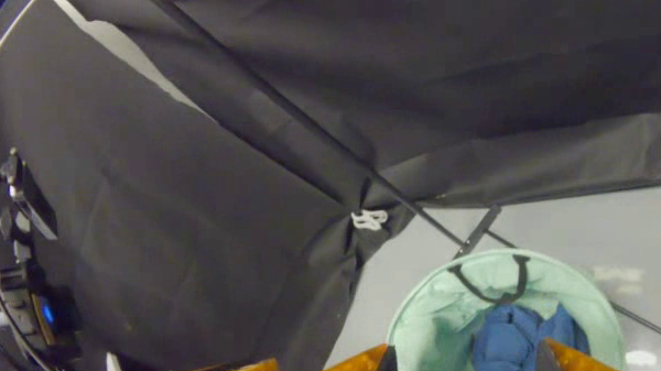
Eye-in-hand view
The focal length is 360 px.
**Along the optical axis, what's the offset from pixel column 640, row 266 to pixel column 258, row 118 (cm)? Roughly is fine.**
The depth gap between pixel column 640, row 266 and the farther pixel column 258, row 118 is 21 cm.

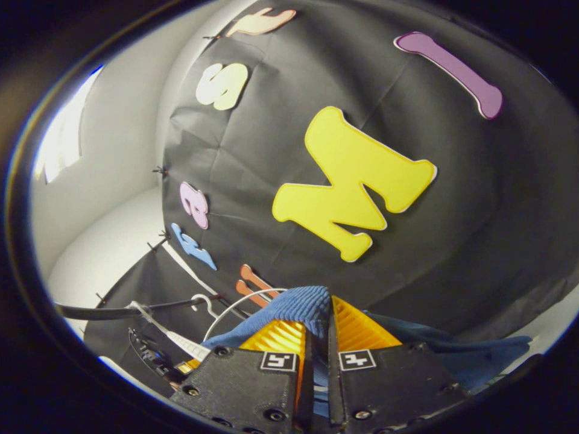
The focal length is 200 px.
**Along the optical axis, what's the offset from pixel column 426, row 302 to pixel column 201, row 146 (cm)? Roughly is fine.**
The depth gap between pixel column 426, row 302 and the farther pixel column 201, row 146 is 18 cm.

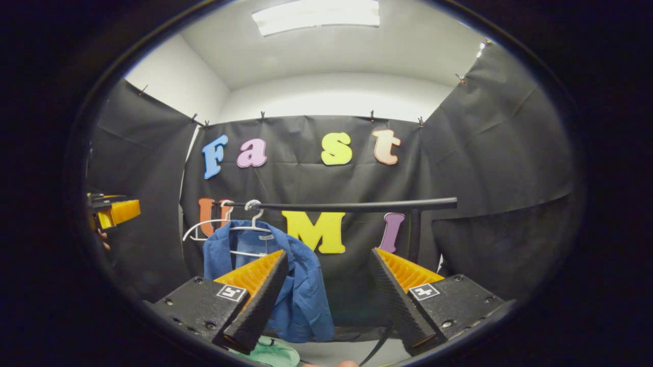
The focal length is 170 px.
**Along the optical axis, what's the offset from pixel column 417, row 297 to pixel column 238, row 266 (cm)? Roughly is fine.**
The depth gap between pixel column 417, row 297 and the farther pixel column 238, row 266 is 35 cm.

